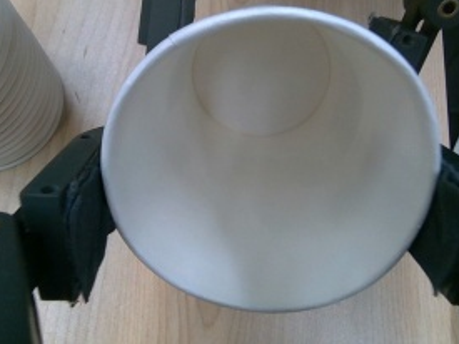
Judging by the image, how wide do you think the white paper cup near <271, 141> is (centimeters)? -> 7.1 cm.
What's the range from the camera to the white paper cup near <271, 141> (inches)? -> 5.9 in.
